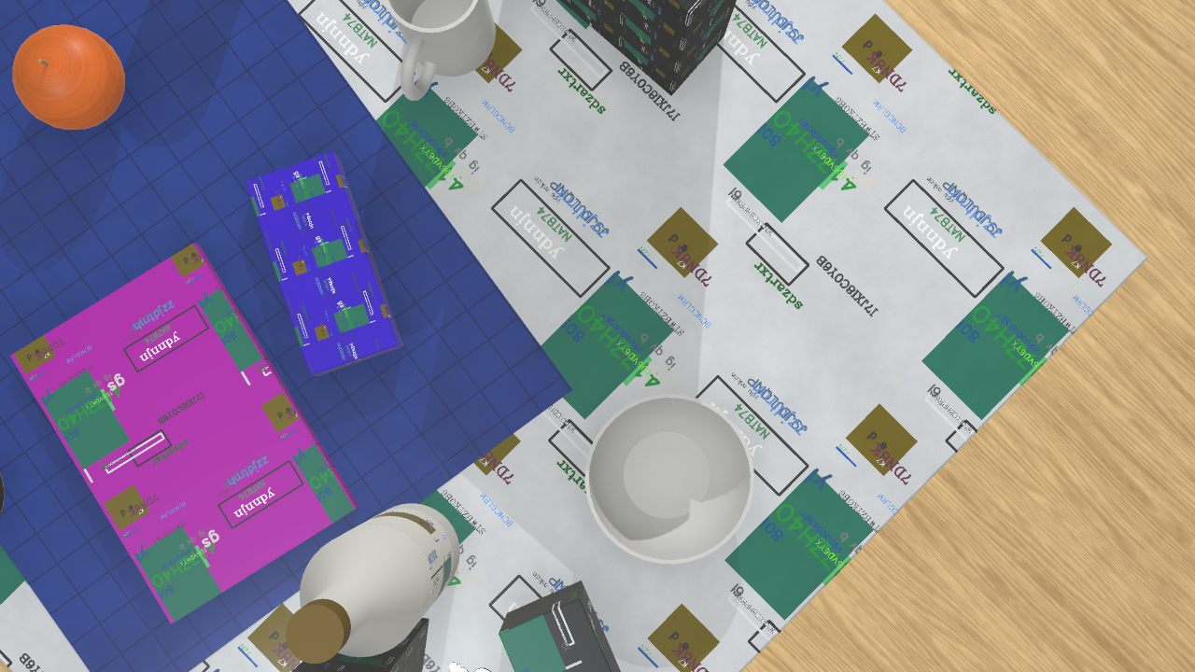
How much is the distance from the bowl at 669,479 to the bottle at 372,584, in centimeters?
29.5 cm

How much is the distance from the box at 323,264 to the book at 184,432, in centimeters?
16.9 cm

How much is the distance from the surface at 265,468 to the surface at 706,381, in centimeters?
34.7 cm

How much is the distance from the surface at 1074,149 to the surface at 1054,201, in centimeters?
90.1 cm

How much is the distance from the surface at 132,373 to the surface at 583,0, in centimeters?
44.9 cm

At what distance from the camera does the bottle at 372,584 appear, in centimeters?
66.2 cm

